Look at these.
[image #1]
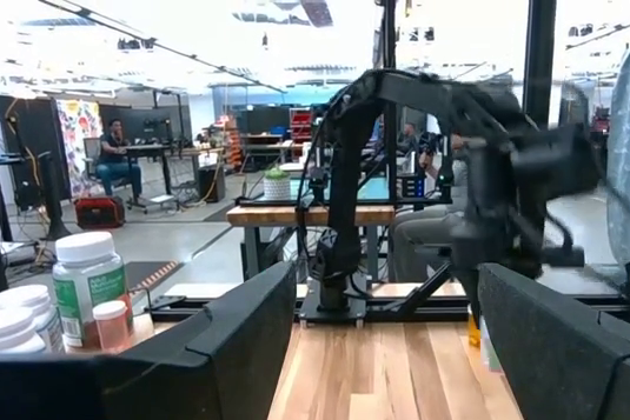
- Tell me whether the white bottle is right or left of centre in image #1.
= left
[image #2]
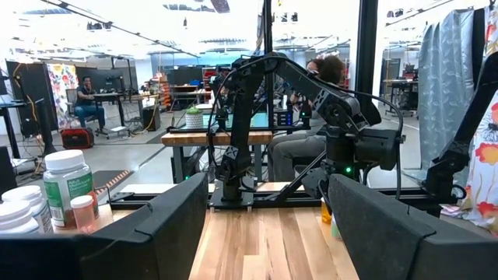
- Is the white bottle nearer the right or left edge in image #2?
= left
